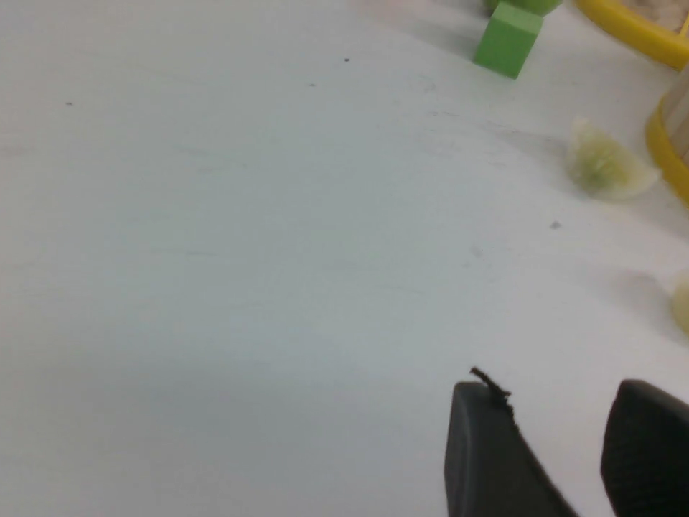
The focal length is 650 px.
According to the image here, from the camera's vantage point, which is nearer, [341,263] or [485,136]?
[341,263]

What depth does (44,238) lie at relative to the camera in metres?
0.262

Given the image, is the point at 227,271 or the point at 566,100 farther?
the point at 566,100

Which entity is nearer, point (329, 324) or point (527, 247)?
point (329, 324)

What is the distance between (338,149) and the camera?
36.7cm

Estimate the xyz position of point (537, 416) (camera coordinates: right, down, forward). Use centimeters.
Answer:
(7.8, 6.5, 27.0)

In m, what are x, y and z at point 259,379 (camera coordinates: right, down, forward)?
(-0.032, 0.046, 0.243)

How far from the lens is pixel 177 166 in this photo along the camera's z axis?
31.9cm

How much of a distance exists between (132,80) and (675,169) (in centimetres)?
34.1

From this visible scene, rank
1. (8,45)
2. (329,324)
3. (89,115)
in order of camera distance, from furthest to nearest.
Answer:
(8,45) > (89,115) > (329,324)

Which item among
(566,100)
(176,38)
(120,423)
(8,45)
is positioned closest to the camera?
(120,423)

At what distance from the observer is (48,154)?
300 mm

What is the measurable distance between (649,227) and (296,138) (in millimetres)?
214

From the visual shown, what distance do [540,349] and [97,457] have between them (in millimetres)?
193

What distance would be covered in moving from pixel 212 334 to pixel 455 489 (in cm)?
16.1

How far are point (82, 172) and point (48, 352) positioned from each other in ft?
0.344

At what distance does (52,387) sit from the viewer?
0.707 ft

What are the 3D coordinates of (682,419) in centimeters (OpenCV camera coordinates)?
(5.0, 2.4, 10.1)

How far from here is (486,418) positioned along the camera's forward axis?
3.85 inches

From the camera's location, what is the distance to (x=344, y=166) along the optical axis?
1.168ft

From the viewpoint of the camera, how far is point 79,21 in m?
0.396

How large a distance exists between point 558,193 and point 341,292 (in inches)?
6.88

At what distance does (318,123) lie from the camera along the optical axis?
380mm
